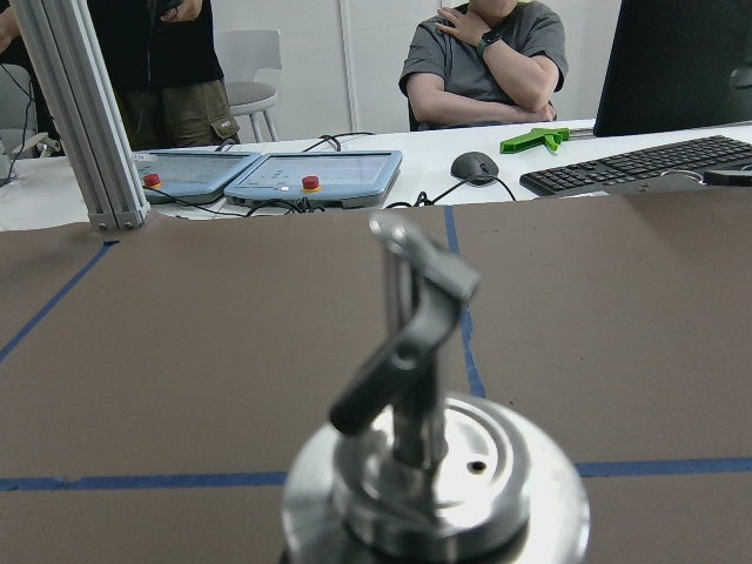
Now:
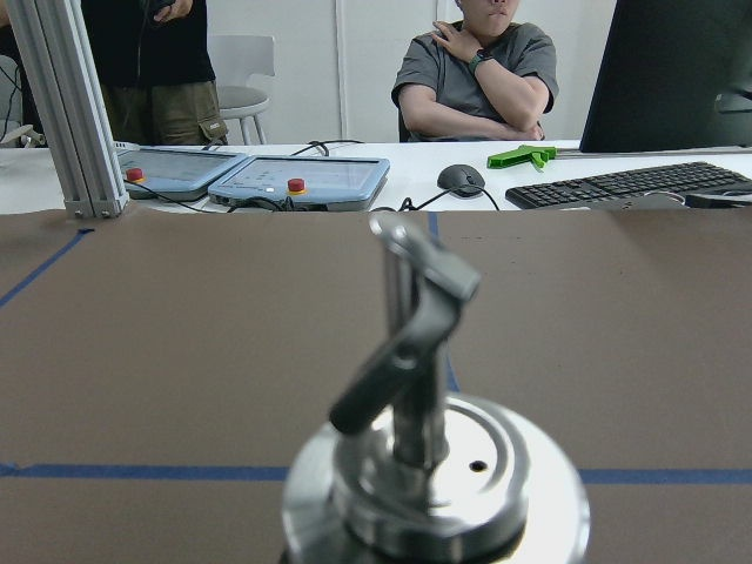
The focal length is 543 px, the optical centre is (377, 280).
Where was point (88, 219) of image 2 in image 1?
[112, 230]
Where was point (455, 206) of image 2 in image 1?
[470, 196]
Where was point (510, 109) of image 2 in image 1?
[520, 91]
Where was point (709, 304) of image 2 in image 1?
[729, 289]
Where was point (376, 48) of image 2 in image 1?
[382, 35]
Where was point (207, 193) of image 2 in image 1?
[223, 194]
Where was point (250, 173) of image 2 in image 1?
[265, 172]
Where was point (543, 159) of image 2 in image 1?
[556, 141]
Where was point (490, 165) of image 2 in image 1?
[503, 150]
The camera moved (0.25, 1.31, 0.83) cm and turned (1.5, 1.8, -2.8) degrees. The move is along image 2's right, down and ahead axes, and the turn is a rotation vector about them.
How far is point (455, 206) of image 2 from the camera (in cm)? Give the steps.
Match in image 1: (470, 196)
Lens distortion: small
Corrected for the turn = (470, 196) rotated by (-1.5, -1.8, 2.8) degrees = (456, 215)
Shift in y = 215 - 206 = 9 px, too small to triangulate
Estimated depth ≈ 94.1 cm
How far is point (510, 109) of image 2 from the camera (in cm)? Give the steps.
Match in image 1: (520, 91)
Lens distortion: small
Corrected for the turn = (520, 91) rotated by (-1.5, -1.8, 2.8) degrees = (509, 115)
Shift in y = 115 - 109 = 6 px, too small to triangulate
Estimated depth ≈ 142.1 cm
